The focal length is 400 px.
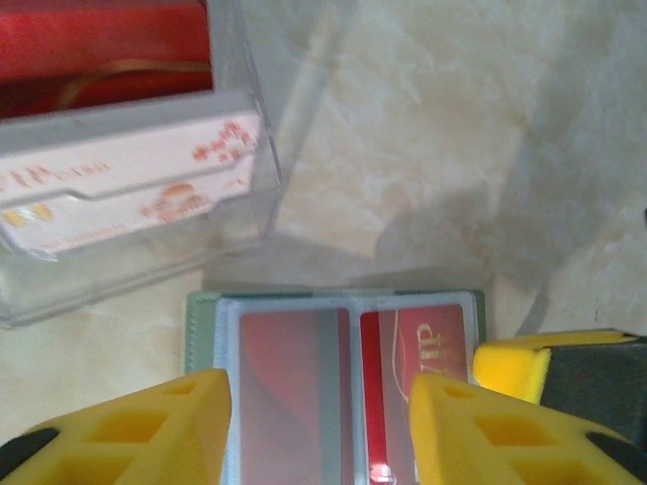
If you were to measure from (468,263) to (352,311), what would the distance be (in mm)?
86

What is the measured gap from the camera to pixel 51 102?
11.5cm

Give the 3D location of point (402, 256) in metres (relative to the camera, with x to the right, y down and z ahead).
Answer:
(0.046, 0.005, 0.212)

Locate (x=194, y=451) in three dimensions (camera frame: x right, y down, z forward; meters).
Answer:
(-0.022, 0.037, 0.071)

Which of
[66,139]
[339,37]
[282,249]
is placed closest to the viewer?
[66,139]

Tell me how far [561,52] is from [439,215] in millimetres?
173

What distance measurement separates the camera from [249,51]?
18.9 centimetres

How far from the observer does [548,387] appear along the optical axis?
0.155 m

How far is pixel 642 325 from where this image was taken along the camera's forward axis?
289 millimetres

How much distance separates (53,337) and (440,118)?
22.0cm

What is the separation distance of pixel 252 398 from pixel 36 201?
106mm

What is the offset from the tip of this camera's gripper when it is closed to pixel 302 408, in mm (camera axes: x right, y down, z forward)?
(-7, 37, 79)

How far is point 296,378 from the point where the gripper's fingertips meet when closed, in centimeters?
8.2

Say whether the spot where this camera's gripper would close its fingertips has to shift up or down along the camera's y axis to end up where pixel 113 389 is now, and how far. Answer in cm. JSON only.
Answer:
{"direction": "down", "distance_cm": 2.2}

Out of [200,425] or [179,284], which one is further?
[179,284]

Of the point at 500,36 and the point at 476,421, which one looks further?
the point at 500,36

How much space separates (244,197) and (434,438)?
0.124 m

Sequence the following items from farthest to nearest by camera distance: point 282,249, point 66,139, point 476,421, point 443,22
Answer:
1. point 443,22
2. point 282,249
3. point 66,139
4. point 476,421

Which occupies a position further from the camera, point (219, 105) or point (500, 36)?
point (500, 36)

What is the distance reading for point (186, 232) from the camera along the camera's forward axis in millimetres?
168

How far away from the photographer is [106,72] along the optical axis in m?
0.117

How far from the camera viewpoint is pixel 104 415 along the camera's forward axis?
69mm

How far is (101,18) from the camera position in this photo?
0.107m

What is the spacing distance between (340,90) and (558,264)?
0.597 ft

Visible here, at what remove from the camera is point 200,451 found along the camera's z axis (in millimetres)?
74

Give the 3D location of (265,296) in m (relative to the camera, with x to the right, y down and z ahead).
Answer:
(-0.023, 0.023, 0.178)

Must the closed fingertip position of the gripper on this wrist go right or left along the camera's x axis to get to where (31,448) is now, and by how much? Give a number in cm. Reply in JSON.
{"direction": "left", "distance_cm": 4.4}
